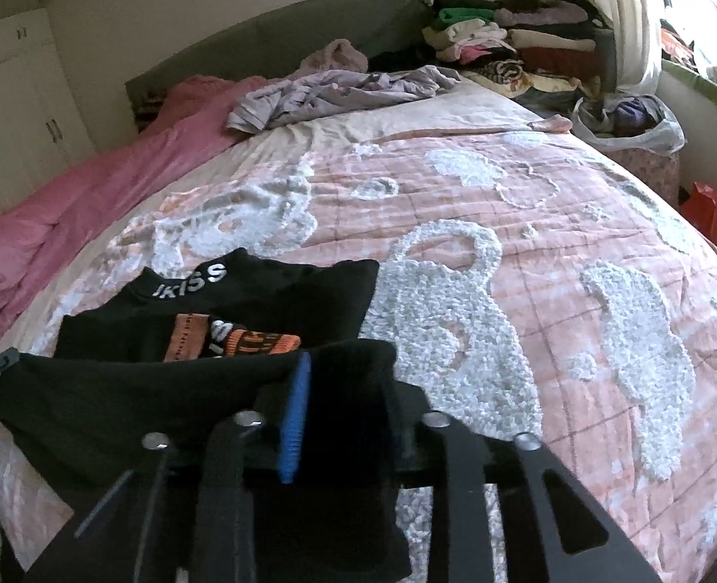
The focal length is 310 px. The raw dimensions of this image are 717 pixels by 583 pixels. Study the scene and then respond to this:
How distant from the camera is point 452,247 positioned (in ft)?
0.822

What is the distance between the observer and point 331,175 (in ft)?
1.345

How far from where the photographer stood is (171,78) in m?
1.363

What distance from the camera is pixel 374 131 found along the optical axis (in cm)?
57.7

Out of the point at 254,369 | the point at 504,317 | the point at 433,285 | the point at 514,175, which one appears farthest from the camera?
the point at 514,175

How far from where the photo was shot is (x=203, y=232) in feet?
1.170

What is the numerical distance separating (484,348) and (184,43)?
7.967 feet

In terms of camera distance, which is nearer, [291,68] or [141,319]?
[141,319]

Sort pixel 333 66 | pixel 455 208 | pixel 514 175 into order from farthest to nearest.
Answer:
pixel 333 66
pixel 514 175
pixel 455 208

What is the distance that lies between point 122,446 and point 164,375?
0.204 ft

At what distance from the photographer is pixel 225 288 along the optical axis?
0.855 ft

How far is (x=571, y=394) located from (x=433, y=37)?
1825 mm

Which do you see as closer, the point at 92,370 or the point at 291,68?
the point at 92,370

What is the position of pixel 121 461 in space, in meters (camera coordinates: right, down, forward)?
(-0.138, 0.103, 0.121)

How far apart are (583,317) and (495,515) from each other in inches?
5.40

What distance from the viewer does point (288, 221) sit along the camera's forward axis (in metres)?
0.342

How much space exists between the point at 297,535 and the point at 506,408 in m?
0.118

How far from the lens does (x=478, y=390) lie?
15.7 cm

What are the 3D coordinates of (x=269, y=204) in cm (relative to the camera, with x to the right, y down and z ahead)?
(-11.6, -11.4, 38.4)

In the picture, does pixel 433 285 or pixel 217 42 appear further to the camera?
pixel 217 42

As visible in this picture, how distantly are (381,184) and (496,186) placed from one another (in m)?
0.140

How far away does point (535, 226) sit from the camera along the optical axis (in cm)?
24.9

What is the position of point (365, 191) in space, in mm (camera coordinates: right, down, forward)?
(9, -120, 361)
